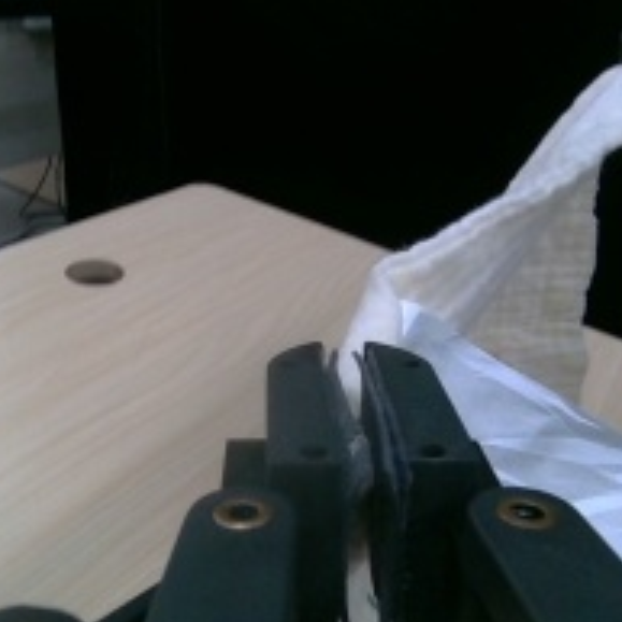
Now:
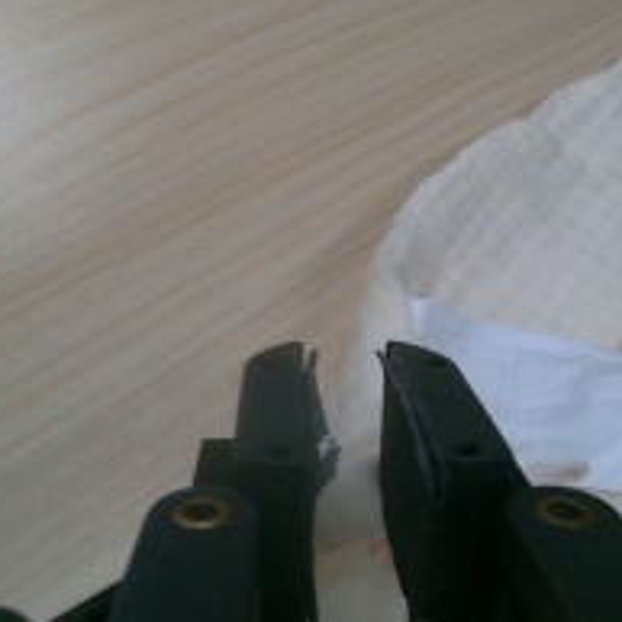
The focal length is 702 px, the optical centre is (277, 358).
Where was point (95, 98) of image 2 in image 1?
out of view
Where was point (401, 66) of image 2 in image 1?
[110, 462]
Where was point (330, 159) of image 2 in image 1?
[66, 525]
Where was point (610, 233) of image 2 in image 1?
hidden
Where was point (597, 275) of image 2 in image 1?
hidden
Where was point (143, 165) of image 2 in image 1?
out of view
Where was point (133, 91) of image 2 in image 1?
out of view
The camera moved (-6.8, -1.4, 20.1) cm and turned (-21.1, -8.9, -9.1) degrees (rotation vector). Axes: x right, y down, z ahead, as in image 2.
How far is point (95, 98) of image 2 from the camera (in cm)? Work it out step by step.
Match in image 1: out of view, so can't triangulate
Depth ≈ 18.8 cm
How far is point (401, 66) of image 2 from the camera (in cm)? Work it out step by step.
Match in image 1: (110, 462)
Lens distortion: small
With the camera's turn undone = (110, 462) rotated by (21.1, 8.9, 9.1) degrees = (227, 182)
Disparity in x = 227 - 401 = -174 px
Pixels from centre = 227 - 277 = -50 px
Depth = (focal length · move right - pixels from centre · move ahead) / disparity = (702 · (-6.8) - (-50) · 20.1) / (-174) = (-4773.6 - (-1005)) / (-174) = -3768.6 / (-174) = 21.7 cm
